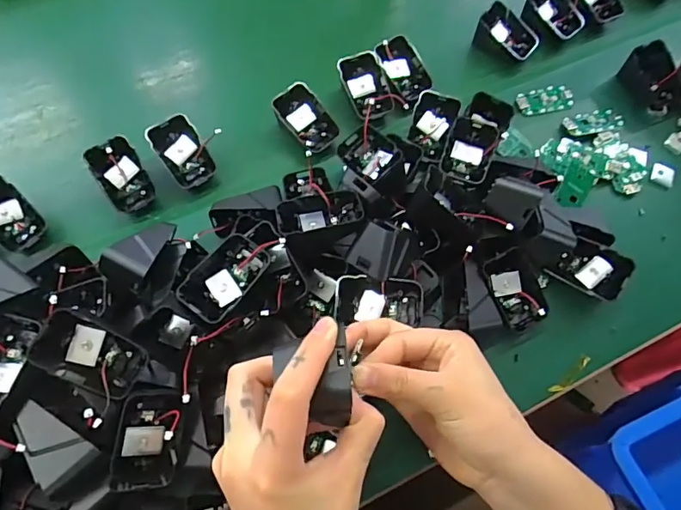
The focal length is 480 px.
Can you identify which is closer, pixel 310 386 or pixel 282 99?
pixel 310 386

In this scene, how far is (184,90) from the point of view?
0.703 metres

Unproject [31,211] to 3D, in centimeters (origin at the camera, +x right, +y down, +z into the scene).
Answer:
(-28.8, -4.0, 44.8)

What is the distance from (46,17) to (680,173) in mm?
759

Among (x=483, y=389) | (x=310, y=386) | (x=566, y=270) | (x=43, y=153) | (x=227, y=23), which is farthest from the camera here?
(x=227, y=23)

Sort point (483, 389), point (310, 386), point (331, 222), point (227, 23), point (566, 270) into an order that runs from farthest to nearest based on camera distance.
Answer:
point (227, 23) > point (566, 270) > point (331, 222) > point (483, 389) > point (310, 386)

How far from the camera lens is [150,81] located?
0.682m

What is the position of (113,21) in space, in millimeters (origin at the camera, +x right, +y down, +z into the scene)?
(-303, -313, 642)

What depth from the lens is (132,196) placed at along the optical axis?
18.43 inches

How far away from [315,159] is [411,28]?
11.20 inches

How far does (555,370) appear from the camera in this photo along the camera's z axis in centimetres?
42.4

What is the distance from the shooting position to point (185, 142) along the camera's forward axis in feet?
1.583

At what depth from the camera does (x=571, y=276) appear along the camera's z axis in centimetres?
44.8

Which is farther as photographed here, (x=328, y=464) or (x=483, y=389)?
(x=483, y=389)

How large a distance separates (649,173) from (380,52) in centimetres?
30.9

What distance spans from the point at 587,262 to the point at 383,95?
0.866 feet

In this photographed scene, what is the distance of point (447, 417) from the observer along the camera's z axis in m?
0.276

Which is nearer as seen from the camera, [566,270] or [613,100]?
[566,270]

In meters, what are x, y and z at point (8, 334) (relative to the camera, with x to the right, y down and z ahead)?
(-0.245, 0.059, 0.355)

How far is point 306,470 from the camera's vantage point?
0.773 feet

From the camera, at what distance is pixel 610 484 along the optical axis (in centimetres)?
54.5

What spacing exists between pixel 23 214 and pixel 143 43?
339mm

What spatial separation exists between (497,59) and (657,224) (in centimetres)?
26.2
